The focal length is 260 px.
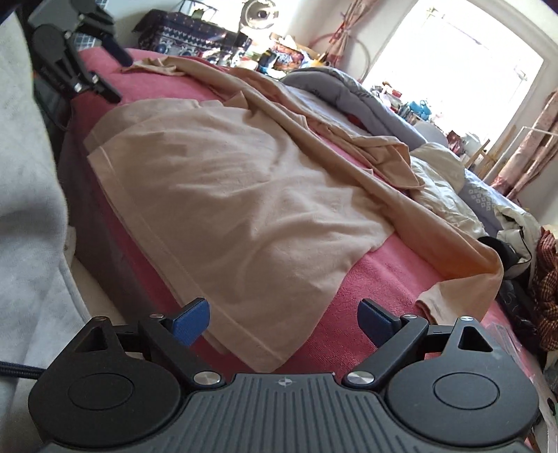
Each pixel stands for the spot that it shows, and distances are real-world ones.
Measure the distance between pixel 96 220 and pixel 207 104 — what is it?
0.235 meters

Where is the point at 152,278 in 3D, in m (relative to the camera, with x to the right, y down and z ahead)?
(-0.116, 0.034, 0.205)

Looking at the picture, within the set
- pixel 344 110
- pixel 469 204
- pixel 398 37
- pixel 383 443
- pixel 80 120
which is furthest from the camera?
pixel 398 37

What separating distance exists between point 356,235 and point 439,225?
6.97 inches

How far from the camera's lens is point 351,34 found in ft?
6.732

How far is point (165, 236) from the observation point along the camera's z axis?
19.3 cm

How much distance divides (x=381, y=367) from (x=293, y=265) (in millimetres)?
135

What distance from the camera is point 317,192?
11.70 inches

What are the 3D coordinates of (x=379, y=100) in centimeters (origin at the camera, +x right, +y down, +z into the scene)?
(45.7, -68.0, 108.2)

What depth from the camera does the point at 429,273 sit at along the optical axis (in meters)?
0.330

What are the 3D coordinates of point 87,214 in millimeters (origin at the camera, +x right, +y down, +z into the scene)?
(-227, -30, 236)

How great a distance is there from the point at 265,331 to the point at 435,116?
3.370m

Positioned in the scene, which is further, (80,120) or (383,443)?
(80,120)

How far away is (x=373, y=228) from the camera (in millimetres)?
298

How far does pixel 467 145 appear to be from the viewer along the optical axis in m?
1.997

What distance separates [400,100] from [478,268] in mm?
3030

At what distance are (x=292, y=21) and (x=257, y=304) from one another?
2.748 m

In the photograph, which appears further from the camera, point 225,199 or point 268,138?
point 268,138

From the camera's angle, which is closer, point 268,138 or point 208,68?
point 268,138

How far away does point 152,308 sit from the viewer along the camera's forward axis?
212 millimetres

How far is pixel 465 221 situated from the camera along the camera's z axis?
1.932 feet

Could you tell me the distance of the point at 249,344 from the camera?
0.171m

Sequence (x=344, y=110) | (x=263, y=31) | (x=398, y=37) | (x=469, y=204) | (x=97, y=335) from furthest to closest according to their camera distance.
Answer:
(x=398, y=37)
(x=263, y=31)
(x=344, y=110)
(x=469, y=204)
(x=97, y=335)
